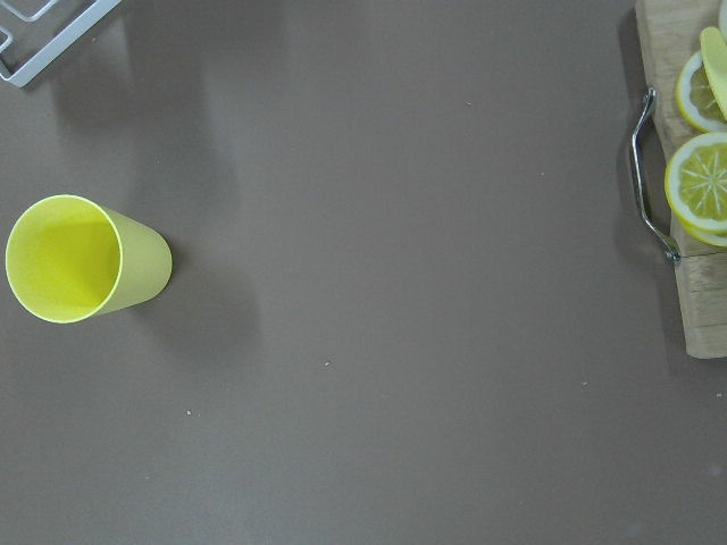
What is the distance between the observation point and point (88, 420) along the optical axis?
1.286ft

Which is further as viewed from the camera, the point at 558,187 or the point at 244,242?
the point at 244,242

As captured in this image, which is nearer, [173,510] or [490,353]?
[490,353]

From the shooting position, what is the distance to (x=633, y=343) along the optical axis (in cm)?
34.8

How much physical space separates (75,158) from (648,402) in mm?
442

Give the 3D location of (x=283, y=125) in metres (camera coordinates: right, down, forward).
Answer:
(-0.058, -0.108, 0.380)

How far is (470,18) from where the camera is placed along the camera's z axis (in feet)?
1.198

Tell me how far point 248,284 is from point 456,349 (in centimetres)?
15.4

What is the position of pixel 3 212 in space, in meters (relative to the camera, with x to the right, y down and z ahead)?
(-0.277, -0.048, 0.404)

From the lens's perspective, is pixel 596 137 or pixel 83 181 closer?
pixel 596 137

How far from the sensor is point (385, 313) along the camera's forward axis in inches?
14.47

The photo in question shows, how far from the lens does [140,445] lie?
38.6 cm

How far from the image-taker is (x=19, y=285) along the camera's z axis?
30.9 centimetres

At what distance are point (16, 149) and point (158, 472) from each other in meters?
0.269

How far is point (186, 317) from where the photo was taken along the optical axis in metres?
0.385

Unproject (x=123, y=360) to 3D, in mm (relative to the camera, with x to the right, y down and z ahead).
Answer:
(-177, 63, 390)

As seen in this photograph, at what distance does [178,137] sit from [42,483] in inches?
10.95

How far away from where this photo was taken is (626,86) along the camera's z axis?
352 millimetres

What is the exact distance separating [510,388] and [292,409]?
0.151m

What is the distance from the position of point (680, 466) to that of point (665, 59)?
262mm

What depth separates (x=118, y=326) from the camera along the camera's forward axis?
391 mm
